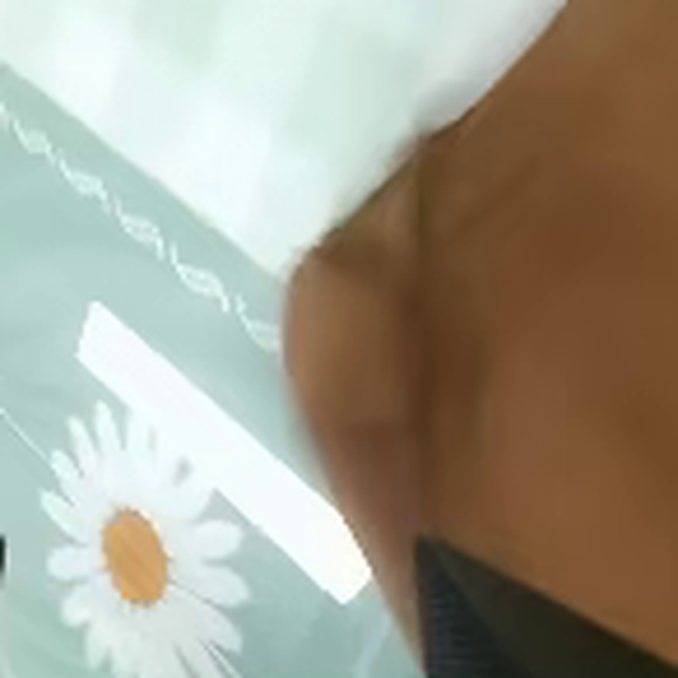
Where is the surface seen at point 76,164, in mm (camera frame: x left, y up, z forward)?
(102, 68, 408)

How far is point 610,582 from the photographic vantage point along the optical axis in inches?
11.34

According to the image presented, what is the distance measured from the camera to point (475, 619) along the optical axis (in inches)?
6.61

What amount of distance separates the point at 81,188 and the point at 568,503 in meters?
0.223

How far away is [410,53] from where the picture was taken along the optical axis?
30.6 centimetres

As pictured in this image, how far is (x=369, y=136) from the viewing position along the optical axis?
319 mm

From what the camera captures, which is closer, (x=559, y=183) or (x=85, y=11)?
(x=559, y=183)

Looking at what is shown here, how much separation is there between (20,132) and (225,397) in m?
0.151

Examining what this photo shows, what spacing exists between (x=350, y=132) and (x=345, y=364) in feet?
0.230

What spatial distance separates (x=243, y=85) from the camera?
34.7 centimetres

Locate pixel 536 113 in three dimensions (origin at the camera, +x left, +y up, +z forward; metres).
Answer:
(-0.050, 0.058, 0.284)

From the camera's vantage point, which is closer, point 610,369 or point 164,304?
point 610,369

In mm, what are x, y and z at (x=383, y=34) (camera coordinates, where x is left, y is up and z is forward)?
(-12, 87, 311)

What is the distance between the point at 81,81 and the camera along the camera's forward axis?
15.72 inches

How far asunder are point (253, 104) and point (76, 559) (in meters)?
0.213

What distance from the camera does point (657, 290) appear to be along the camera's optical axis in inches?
10.63

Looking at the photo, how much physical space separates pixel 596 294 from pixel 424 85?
76 millimetres

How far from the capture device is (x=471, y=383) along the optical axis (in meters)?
0.308

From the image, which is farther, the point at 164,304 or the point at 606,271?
the point at 164,304

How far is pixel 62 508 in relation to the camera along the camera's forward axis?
17.48 inches
